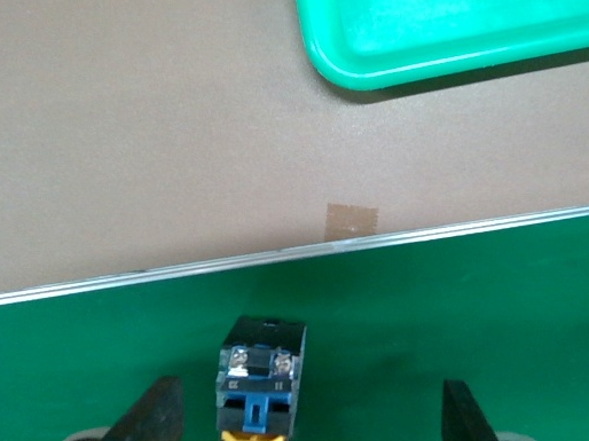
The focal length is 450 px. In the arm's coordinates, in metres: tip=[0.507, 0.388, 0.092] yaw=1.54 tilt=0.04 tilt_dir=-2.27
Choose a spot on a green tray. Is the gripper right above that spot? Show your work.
Green tray: at (390, 18)
Going straight down, the gripper lands at: (321, 362)
Offset right in the picture ~ 0.035 m
Offset up in the picture ~ 0.166 m
Picture right, in the arm's axes = (cos(yaw), sin(yaw)) = (cos(1.54), sin(1.54)) = (0.031, 1.000)
Picture up, in the arm's axes = (-sin(yaw), cos(yaw)) = (-1.000, 0.031)
Move = offset right * picture right + offset up * picture up = 0.035 * (0.031, 1.000) + 0.166 * (-1.000, 0.031) = (-0.165, 0.040) m
New position = tip + move = (0.507, 0.388) + (-0.165, 0.040) = (0.342, 0.428) m
Length of the move = sqrt((-0.165)**2 + 0.040**2) = 0.170 m
Lined up (within 0.02 m)? 0.170 >= 0.02, so no
